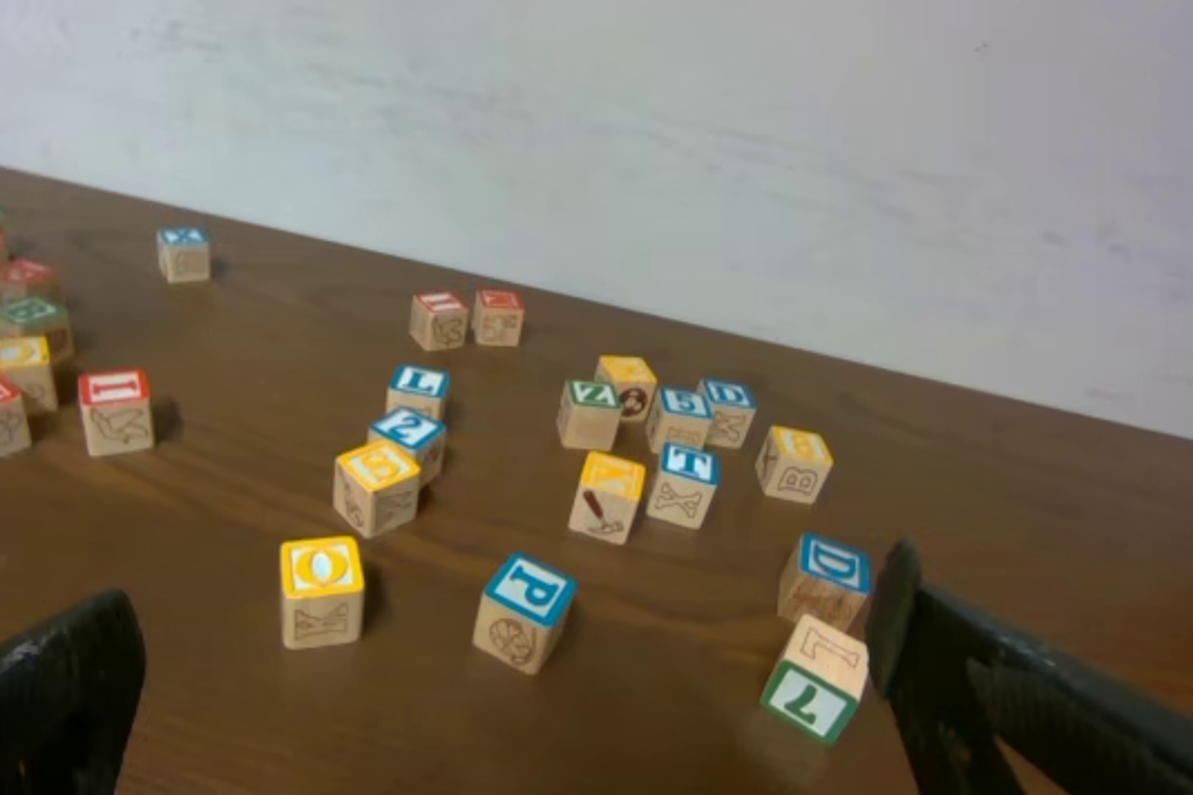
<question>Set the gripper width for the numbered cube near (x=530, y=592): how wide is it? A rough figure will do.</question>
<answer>0.03 m.</answer>
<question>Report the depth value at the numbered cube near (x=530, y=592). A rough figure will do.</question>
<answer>0.28 m.</answer>
